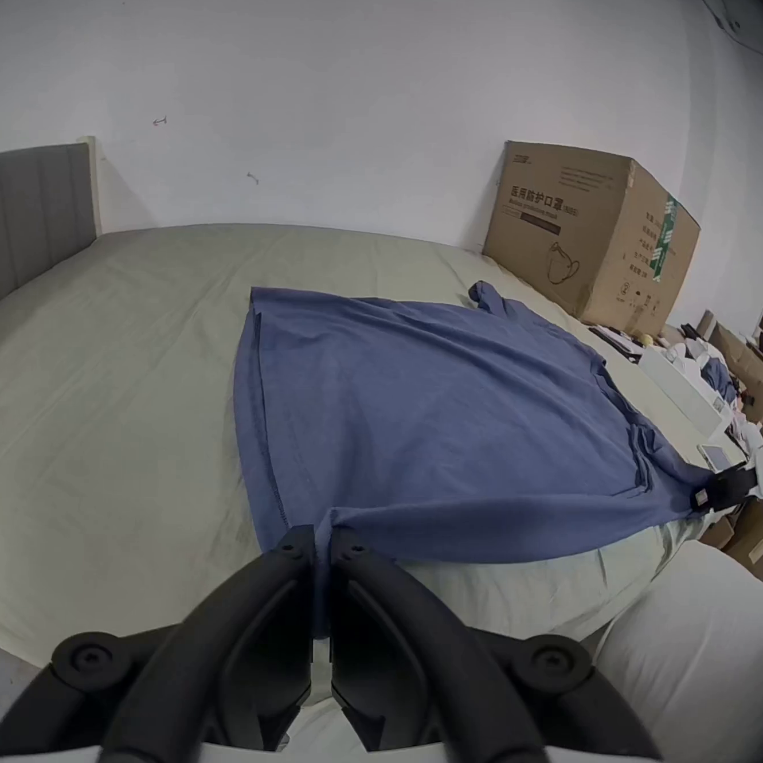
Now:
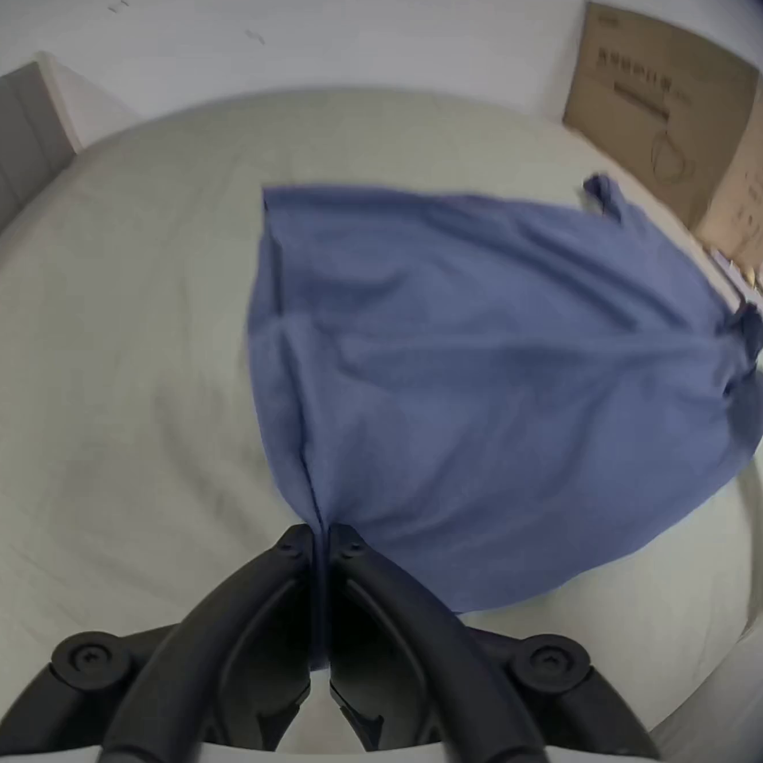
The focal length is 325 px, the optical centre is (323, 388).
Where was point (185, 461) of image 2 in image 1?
[197, 400]
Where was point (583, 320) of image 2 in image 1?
[434, 357]
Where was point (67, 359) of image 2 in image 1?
[118, 354]
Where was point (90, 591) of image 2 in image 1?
[118, 460]
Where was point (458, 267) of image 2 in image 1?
[355, 332]
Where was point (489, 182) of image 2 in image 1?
[393, 291]
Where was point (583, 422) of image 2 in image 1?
[424, 397]
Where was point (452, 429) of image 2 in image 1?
[339, 391]
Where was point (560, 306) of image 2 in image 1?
[418, 350]
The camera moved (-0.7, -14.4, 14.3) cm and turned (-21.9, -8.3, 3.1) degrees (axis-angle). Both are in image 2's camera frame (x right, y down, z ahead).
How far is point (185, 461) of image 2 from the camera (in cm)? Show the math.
In image 1: (197, 400)
Lens distortion: too large to triangulate
Depth by eye: about 16.7 cm
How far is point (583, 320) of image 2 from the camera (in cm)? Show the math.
In image 1: (434, 357)
Lens distortion: too large to triangulate
Depth by eye: about 19.6 cm
